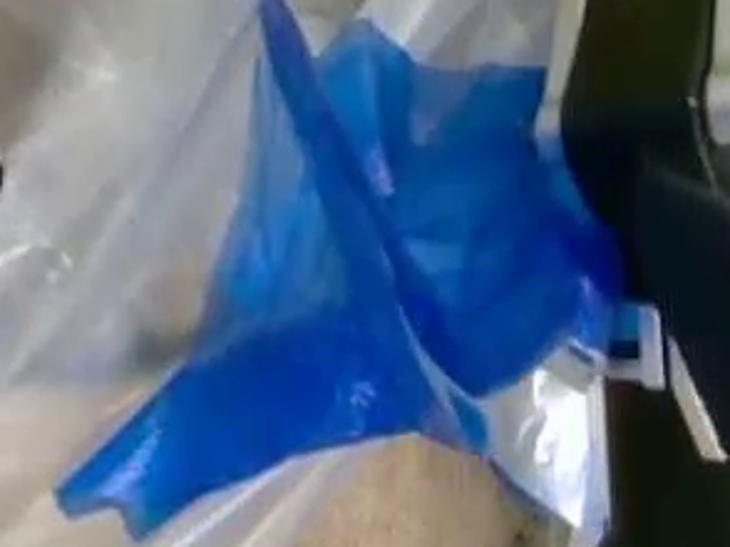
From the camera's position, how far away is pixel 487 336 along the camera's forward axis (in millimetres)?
163

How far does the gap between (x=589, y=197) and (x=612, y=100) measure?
0.015 metres

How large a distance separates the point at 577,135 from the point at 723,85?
24 millimetres

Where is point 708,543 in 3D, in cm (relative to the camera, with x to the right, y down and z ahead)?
(6.5, 3.9, 17.2)

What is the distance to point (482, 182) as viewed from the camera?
0.167 m

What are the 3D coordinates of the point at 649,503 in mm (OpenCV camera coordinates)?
(57, 35, 179)

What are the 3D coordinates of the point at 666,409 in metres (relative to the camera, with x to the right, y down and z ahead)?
(0.060, 0.020, 0.178)

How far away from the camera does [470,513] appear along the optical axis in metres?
0.731

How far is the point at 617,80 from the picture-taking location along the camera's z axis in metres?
0.154

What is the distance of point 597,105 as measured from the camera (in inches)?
6.04

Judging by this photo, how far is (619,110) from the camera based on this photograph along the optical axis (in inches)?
5.95

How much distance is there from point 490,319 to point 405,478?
1.773ft

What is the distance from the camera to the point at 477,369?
6.44 inches

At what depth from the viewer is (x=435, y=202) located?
0.167m

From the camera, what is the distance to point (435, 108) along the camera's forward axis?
172 millimetres
